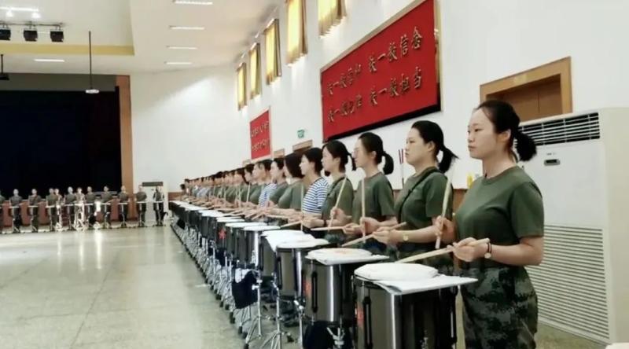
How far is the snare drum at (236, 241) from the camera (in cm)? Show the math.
Edge pixels: (246, 222), (246, 261)
True size ≈ 30.9 cm
Size in the image = 261 - 222 = 39 px
Focal length ≈ 540 px
Distance from the camera = focal length × true size / size in the image = 540 × 30.9 / 39 = 427.8 cm
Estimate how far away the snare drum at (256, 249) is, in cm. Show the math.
Edge pixels: (266, 224), (246, 265)
True size ≈ 31.8 cm
Size in the image = √((266 - 246)² + (265 - 224)²) = 46 px
Distance from the camera = focal length × true size / size in the image = 540 × 31.8 / 46 = 373.3 cm
